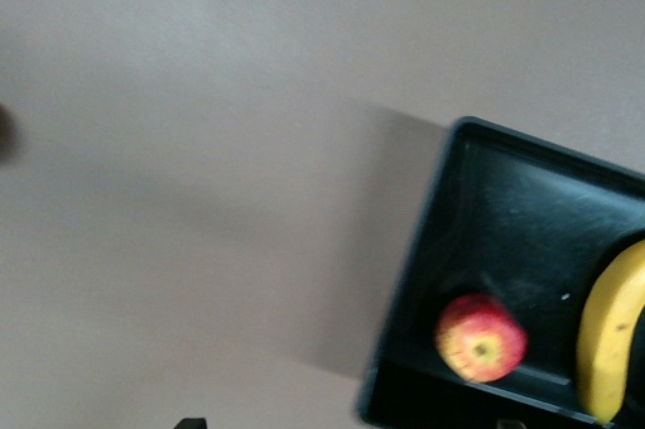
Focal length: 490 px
I'm curious how wide the apple seen at 481,341 is. Use centimeters. Format: JSON
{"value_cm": 7.4}
Q: distance between the apple seen at 481,341 and the tray seen at 525,218 in centimeters? Format: JSON
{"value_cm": 11.8}
